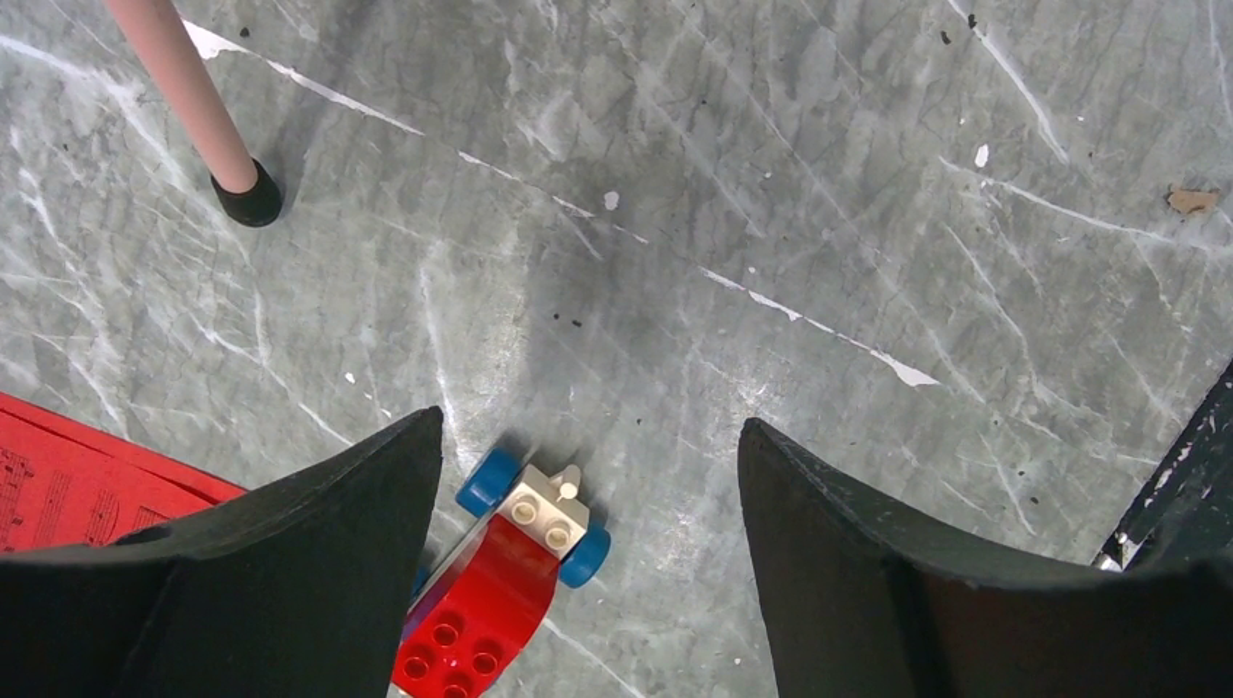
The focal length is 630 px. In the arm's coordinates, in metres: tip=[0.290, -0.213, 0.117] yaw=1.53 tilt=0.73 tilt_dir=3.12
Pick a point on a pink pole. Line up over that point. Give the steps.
Pink pole: pixel (178, 57)
Going straight down, the gripper lands at: (605, 356)
Gap right in the picture ≈ -0.106 m
Gap up in the picture ≈ 0.089 m
Picture right, in the arm's axes = (cos(yaw), sin(yaw)) = (cos(1.53), sin(1.53)) = (0.041, 0.999)
Picture up, in the arm's axes = (-sin(yaw), cos(yaw)) = (-0.999, 0.041)
Move = gap right × picture right + gap up × picture up = -0.106 × (0.041, 0.999) + 0.089 × (-0.999, 0.041) = (-0.093, -0.102) m
Target = tip + move = (0.290, -0.213) + (-0.093, -0.102) = (0.197, -0.315) m
Distance to move = √((-0.093)² + (-0.102)²) = 0.138 m
Lined up before moving (within 0.02 m)? 0.138 ≥ 0.02, so no
